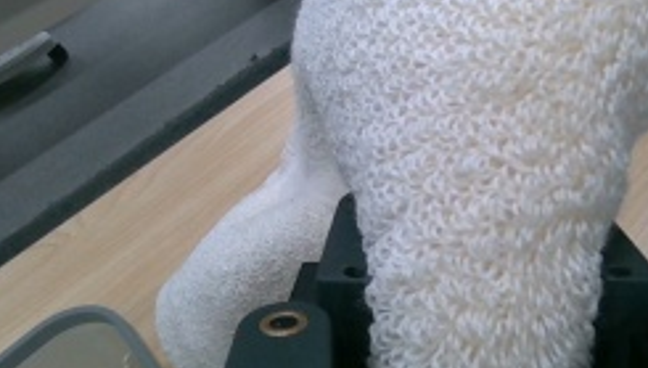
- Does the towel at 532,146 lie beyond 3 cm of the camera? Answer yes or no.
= Yes
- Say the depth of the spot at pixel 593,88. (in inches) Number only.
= 2.9
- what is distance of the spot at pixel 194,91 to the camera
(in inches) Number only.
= 62.0
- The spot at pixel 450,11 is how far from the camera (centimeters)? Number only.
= 7.9
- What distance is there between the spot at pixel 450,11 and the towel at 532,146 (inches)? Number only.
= 0.9
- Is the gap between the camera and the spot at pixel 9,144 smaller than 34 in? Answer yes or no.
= No
